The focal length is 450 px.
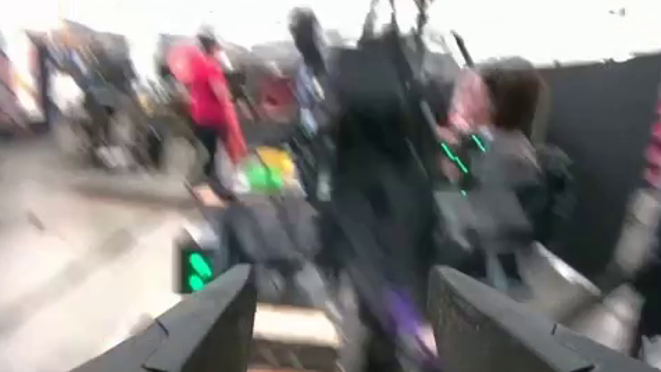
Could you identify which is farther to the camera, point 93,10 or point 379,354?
point 93,10

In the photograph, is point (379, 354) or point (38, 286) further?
point (38, 286)

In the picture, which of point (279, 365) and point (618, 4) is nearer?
point (279, 365)

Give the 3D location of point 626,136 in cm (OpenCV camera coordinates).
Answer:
(193.6, -31.9, 305.4)

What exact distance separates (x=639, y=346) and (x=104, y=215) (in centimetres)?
437.8

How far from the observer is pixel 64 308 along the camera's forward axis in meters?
2.46

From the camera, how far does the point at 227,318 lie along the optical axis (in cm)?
7.6

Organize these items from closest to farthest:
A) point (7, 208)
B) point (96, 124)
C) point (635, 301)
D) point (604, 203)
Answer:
point (635, 301)
point (604, 203)
point (7, 208)
point (96, 124)

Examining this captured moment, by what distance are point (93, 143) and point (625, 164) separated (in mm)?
5512

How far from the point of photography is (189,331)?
6.8 cm

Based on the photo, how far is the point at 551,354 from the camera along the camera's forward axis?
6.5cm

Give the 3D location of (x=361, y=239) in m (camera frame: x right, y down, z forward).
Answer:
(0.018, 0.031, 0.262)

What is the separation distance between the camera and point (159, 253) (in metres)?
3.43

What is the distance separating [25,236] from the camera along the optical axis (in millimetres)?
3444

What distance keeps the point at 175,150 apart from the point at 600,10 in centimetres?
466.1

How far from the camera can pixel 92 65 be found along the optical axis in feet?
17.21

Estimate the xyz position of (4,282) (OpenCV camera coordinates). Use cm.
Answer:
(-205.5, 60.6, 267.2)

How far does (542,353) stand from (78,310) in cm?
290.6

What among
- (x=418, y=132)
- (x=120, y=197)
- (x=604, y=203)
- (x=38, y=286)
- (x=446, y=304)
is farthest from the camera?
(x=120, y=197)

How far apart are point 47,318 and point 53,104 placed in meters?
3.91

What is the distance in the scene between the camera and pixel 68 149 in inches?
216.64

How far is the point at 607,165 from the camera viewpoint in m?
3.17

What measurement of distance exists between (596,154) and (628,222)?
1.859 ft
